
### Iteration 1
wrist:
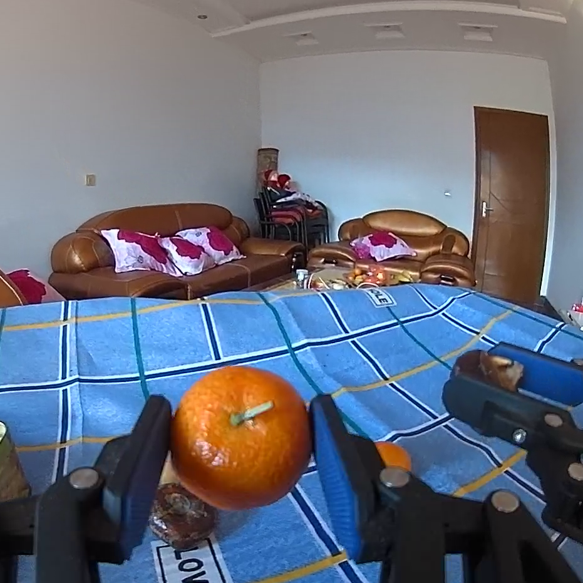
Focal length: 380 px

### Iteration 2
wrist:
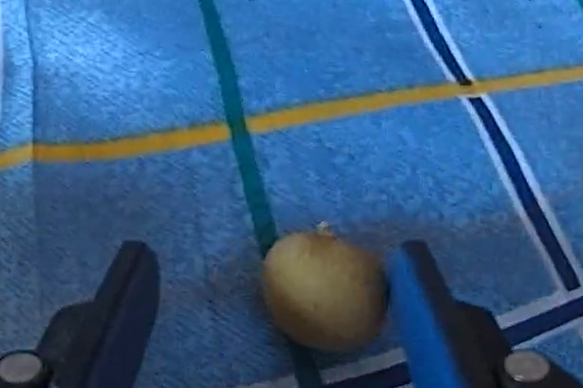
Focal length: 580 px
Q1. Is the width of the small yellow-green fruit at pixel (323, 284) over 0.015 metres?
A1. yes

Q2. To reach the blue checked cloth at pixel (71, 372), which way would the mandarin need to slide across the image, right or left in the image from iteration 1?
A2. left

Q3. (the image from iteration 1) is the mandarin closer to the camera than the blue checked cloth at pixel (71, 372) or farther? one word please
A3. closer

